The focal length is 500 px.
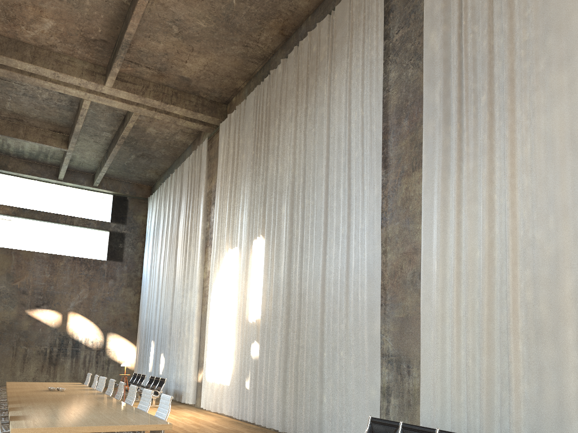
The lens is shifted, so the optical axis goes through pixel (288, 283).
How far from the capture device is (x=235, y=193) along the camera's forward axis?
13.7m

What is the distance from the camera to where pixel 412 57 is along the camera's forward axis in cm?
808

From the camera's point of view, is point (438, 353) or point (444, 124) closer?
point (438, 353)

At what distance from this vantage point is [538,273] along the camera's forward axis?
18.1 ft

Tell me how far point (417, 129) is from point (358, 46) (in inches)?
99.6

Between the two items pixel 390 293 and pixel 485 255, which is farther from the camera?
pixel 390 293

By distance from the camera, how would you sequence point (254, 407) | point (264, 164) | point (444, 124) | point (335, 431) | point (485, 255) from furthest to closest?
point (264, 164) > point (254, 407) > point (335, 431) > point (444, 124) > point (485, 255)

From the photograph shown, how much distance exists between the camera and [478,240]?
250 inches

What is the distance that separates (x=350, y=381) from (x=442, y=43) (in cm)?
541

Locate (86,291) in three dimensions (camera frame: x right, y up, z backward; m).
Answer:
(-8.91, -0.34, -21.78)

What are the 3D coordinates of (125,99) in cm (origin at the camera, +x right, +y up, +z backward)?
(-485, 544, -1466)

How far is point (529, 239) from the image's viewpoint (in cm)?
569

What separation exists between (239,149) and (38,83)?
5.84 metres

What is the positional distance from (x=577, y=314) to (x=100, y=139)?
17.6 meters

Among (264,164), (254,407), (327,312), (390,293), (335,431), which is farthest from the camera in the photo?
(264,164)

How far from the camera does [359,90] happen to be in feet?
29.5

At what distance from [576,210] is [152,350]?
16682mm

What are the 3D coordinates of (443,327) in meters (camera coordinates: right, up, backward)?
(2.08, -0.60, -6.66)

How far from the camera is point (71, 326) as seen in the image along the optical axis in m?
21.3

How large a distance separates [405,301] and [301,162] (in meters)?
4.43

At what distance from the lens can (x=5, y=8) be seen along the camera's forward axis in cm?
1156

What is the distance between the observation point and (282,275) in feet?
35.3

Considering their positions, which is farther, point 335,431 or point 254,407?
point 254,407
